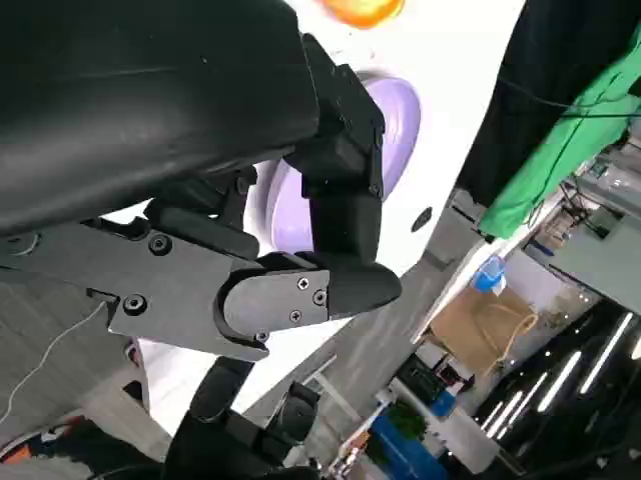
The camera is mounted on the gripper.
Query: How far away does the spot at column 455, row 219 sit from the point where this was shot?
A. 44 inches
B. 21 inches
Result: A
Query: What's the camera depth reading for the spot at column 564, row 388?
A. 118 inches
B. 192 inches
Result: B
Query: Along the viewing direction, how far away is the spot at column 416, row 256?
A. 34 inches
B. 106 inches
C. 19 inches
D. 60 inches
Result: A
Query: Which one's nearer, the spot at column 595, row 138 or the spot at column 3, row 367?
A. the spot at column 595, row 138
B. the spot at column 3, row 367
Result: A
Query: Not the pixel distance, the real one: how far is the spot at column 595, row 138 from the spot at column 564, row 388?
A. 198 inches
B. 860 inches
C. 413 inches
D. 95 inches
Result: A
Query: From where the camera is, is the spot at column 490, row 408 the more distant one compared to the spot at column 551, row 232?
A. No
B. Yes
Result: A
